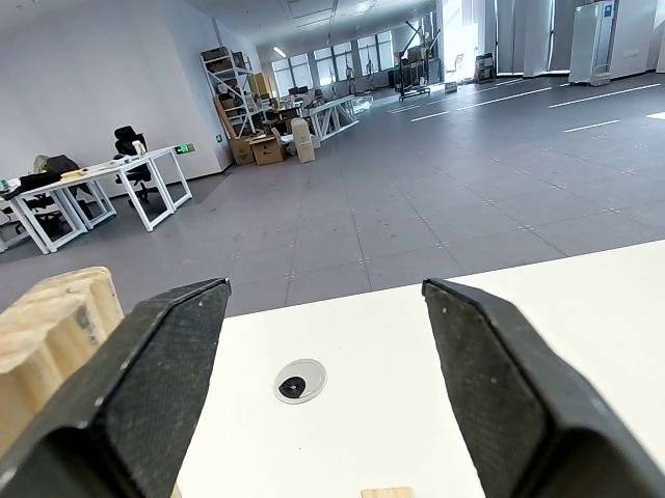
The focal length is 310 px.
Operator: Depth check: which is nearer the camera, the point at <597, 476> or the point at <624, 297>?
Robot: point at <597, 476>
Operator: I want to know how far the point at <525, 294> is from the camera. Measure in inches. Just the number.
Robot: 15.0
Operator: Relative to the point at <219, 296>, how far back does the point at <356, 436> sit? Measure in inches. Just the number.
Robot: 7.1
Operator: Is the point at <431, 460> at a shallower depth than the point at <258, 434>? Write 1 for yes and 0 for no.
Robot: 1
Operator: Let me check the distance from the point at <597, 476> to the point at <219, 296>. Measure in inches. Just the number.
Robot: 3.6
